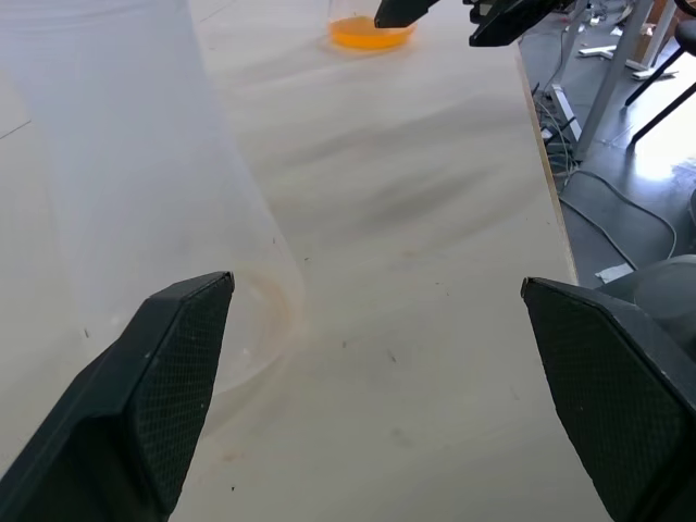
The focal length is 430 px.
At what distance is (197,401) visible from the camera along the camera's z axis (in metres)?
0.076

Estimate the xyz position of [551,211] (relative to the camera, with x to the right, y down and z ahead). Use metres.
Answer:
(0.118, -0.030, 0.243)

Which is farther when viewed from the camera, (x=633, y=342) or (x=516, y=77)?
(x=516, y=77)

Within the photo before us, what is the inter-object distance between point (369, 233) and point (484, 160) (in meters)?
0.112

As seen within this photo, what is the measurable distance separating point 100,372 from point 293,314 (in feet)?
0.404

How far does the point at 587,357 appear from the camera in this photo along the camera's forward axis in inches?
2.94

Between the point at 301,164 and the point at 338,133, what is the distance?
0.051 m

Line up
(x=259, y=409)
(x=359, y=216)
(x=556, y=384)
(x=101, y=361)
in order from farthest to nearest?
1. (x=359, y=216)
2. (x=259, y=409)
3. (x=556, y=384)
4. (x=101, y=361)

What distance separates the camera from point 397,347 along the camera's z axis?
0.170 meters

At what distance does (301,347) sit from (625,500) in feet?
0.400

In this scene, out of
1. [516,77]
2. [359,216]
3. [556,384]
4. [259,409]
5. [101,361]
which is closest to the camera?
[101,361]

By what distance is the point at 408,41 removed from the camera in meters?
0.462

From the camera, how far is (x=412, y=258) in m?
0.211

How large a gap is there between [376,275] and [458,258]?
43mm

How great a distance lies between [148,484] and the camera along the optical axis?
0.200ft

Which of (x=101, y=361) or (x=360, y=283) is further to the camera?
(x=360, y=283)

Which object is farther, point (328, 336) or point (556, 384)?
point (328, 336)

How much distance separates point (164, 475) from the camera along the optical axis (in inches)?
2.52

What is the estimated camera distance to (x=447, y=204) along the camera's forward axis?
24.6cm

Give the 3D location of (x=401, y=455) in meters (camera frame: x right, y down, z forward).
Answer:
(0.018, 0.061, 0.135)

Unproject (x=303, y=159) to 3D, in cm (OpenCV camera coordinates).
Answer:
(-2.8, -6.9, 28.3)

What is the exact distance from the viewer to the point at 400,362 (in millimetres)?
165

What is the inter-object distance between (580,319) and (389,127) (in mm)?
265
